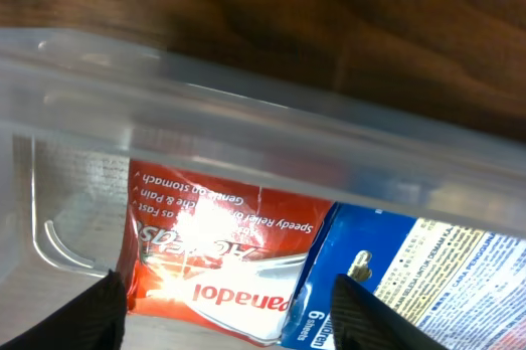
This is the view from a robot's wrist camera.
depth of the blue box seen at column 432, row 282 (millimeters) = 135
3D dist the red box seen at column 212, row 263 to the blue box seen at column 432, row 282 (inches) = 3.7
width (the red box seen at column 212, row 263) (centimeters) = 6.1
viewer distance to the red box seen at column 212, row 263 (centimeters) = 11.0
